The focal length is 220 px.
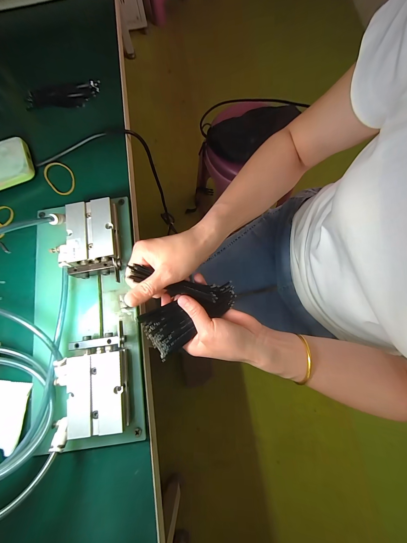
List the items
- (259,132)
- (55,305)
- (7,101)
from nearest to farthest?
(55,305) < (7,101) < (259,132)

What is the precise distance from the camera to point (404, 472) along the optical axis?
0.844 meters

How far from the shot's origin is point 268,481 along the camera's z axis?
828mm

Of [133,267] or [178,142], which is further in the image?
[178,142]

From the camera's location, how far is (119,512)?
0.208m

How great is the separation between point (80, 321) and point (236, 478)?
976 millimetres

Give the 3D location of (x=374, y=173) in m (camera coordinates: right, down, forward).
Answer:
(0.144, -0.082, 0.183)

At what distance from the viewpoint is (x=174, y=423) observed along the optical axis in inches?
33.19

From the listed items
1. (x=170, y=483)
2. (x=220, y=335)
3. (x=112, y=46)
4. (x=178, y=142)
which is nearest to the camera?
(x=220, y=335)

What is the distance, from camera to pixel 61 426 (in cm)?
21.1

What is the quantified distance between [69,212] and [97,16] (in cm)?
42.2

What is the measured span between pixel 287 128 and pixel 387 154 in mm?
156

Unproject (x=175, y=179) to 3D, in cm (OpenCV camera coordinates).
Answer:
(-13.2, -44.1, 103.4)

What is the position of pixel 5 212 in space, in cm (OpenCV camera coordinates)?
(-27.1, -8.0, 29.6)

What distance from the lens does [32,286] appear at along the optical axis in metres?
0.271

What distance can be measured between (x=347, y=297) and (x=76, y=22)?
2.204ft

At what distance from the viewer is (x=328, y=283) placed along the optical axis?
1.004 ft

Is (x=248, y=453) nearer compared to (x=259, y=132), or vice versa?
(x=259, y=132)

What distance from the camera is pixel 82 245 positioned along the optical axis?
0.249 m

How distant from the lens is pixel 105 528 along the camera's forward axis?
0.675 ft

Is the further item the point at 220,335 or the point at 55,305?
the point at 55,305

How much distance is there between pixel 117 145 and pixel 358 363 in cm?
42.2

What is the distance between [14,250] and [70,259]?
0.106 metres
